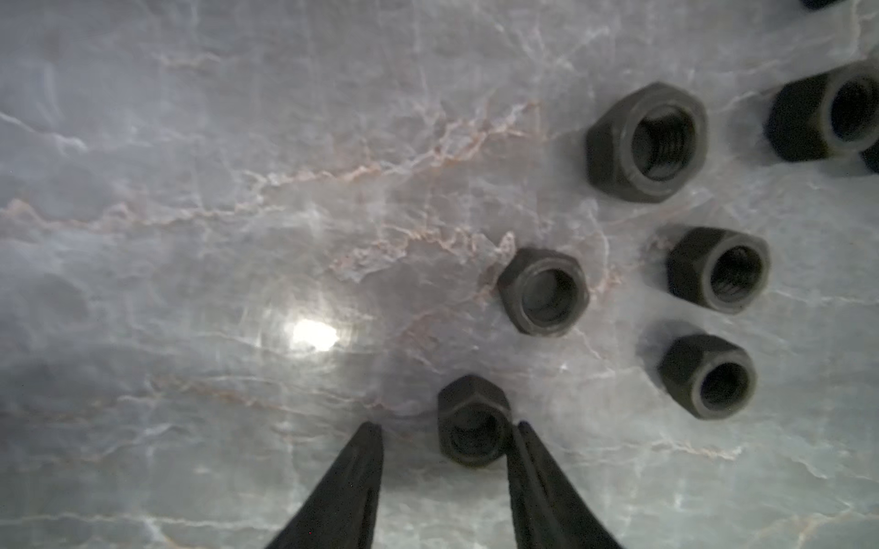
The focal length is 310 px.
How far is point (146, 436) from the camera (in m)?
0.090
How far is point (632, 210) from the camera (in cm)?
8.8
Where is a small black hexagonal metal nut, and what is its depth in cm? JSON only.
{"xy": [474, 418], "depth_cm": 9.4}
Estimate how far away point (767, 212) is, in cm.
9.2
